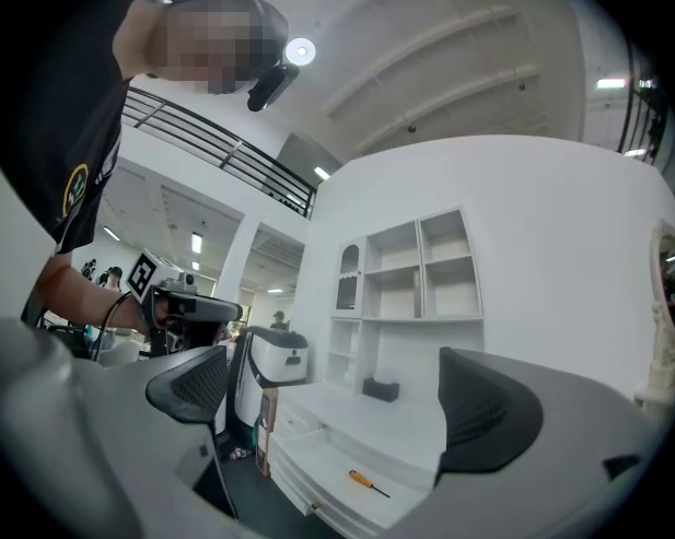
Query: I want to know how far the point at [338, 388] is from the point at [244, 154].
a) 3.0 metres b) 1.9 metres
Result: a)
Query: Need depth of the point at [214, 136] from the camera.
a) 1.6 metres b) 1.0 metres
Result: a)
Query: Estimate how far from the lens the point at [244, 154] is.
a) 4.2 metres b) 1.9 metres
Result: b)
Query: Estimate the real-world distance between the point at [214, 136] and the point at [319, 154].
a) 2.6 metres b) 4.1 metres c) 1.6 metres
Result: a)
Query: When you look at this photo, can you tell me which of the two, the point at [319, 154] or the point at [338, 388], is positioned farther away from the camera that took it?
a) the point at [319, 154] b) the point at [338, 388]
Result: a)
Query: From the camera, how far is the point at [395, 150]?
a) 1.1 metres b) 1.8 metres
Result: b)
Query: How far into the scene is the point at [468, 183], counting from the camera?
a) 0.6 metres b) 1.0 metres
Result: b)
